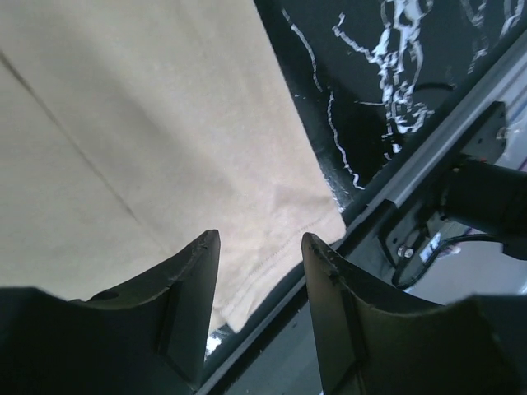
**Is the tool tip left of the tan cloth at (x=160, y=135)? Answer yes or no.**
no

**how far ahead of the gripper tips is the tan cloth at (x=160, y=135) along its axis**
0.047 metres

